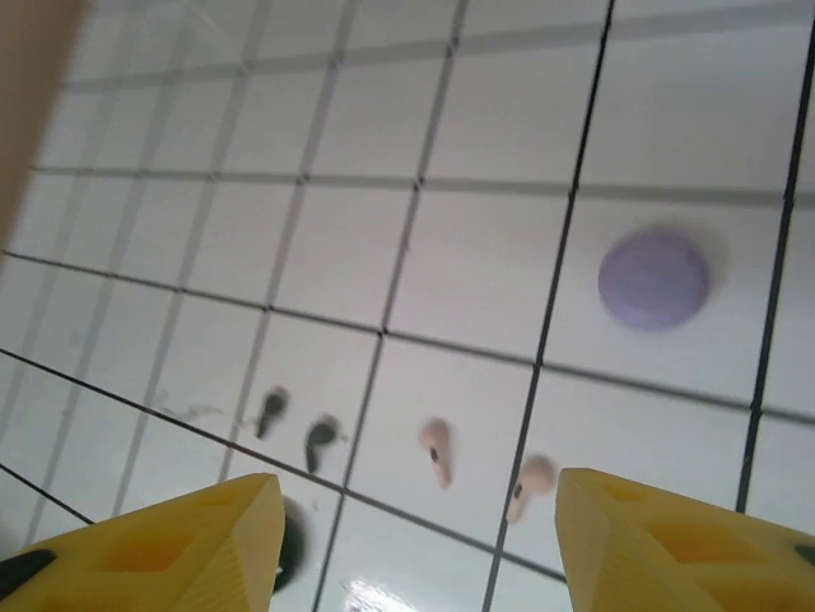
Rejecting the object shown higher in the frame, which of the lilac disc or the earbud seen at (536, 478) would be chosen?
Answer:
the earbud
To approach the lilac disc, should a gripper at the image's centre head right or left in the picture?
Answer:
right
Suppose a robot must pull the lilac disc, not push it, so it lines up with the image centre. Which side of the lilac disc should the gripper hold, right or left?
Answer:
left
